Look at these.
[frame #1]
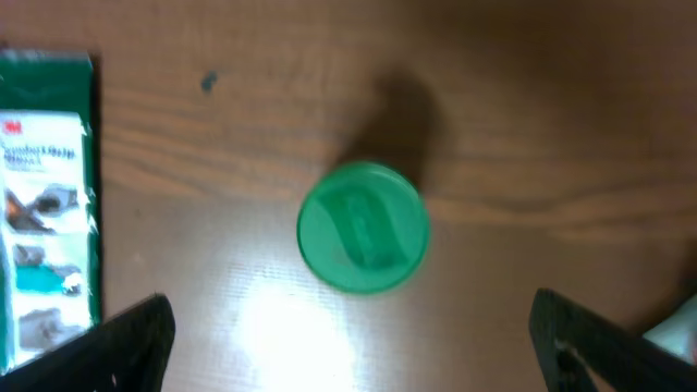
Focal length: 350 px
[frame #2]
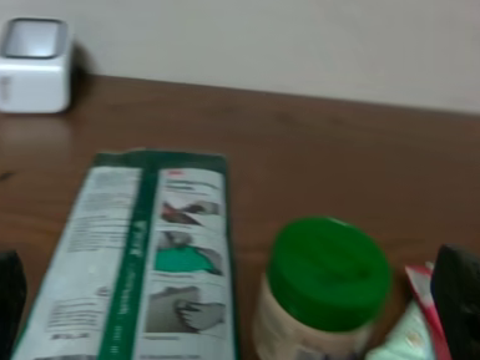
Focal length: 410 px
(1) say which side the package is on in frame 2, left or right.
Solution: Left.
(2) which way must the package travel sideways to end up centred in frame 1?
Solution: Right.
